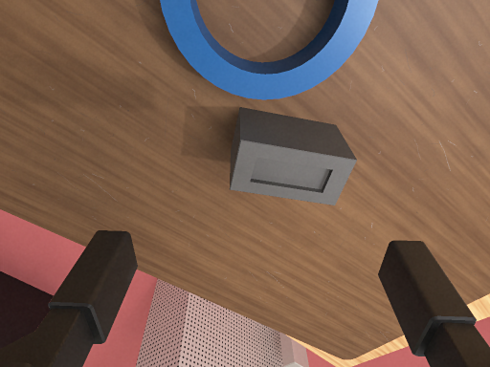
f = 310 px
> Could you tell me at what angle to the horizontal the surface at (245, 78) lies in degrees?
about 0 deg
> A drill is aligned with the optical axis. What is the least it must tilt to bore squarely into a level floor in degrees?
about 36 deg
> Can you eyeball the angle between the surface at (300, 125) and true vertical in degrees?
about 0 deg
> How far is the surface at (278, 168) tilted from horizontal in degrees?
about 0 deg
